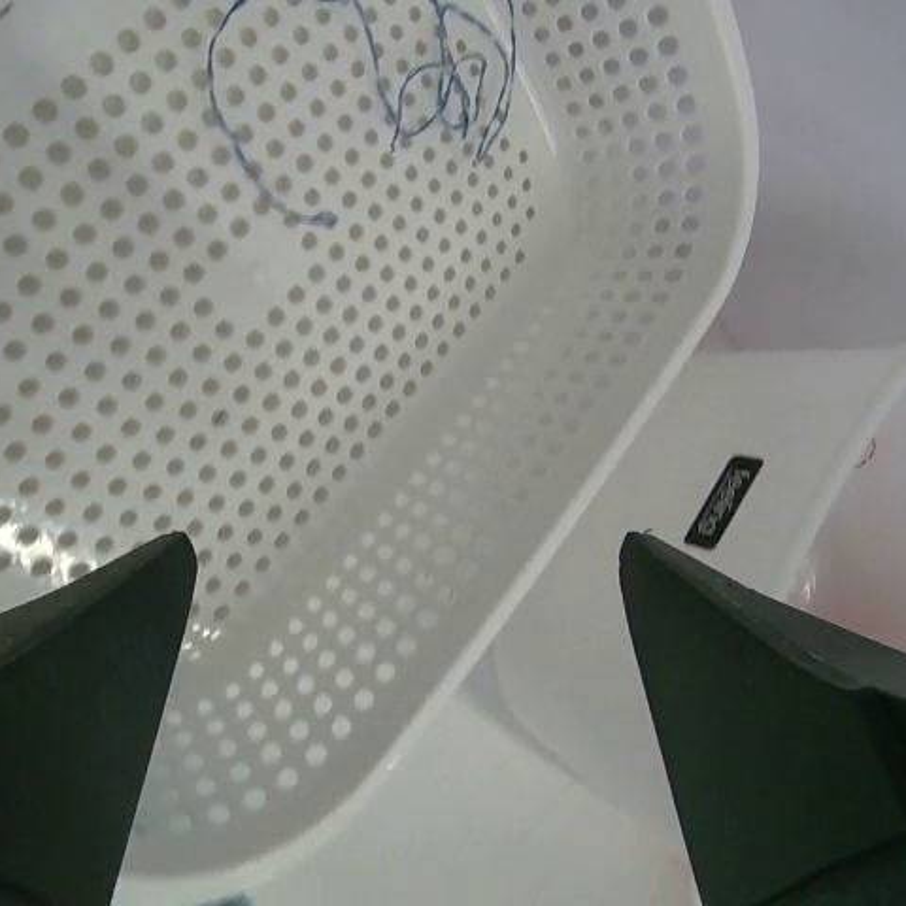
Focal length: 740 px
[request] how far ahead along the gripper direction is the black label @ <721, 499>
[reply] Something like 0.101 metres.
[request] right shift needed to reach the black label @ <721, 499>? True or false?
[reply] true
